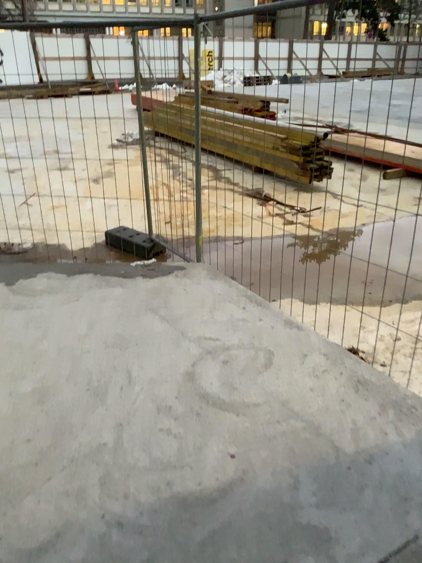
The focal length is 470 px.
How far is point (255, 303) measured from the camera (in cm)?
308

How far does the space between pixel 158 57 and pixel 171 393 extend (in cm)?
247

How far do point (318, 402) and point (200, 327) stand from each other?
932 millimetres

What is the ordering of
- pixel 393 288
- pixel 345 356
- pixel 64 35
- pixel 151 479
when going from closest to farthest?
pixel 151 479, pixel 345 356, pixel 64 35, pixel 393 288

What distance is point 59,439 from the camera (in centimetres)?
196

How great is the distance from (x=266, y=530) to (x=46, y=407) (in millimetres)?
1168

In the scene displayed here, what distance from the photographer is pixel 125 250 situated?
3859 millimetres

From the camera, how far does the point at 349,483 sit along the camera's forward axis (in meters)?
1.68

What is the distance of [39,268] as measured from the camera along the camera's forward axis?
3836 millimetres

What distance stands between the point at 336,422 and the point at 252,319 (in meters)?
1.01

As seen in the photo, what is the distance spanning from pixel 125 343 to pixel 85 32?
2.11 metres

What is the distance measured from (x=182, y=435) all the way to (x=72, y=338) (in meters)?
1.09

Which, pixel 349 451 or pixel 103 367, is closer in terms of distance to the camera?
pixel 349 451

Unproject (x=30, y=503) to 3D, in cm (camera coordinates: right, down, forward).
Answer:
(-64, 82, 167)

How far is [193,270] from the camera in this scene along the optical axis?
364cm

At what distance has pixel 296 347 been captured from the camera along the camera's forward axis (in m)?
2.55

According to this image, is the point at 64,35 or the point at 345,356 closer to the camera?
the point at 345,356

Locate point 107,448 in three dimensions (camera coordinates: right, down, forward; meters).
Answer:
(-0.42, 0.71, 1.90)

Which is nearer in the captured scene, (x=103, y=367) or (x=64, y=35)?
(x=103, y=367)

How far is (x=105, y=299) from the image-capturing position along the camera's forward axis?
324 centimetres

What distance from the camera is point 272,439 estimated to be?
1897 mm

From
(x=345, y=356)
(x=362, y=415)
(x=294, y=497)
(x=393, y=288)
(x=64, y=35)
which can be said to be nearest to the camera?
(x=294, y=497)

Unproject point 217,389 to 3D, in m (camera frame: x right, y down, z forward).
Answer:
(0.04, 0.54, 2.23)
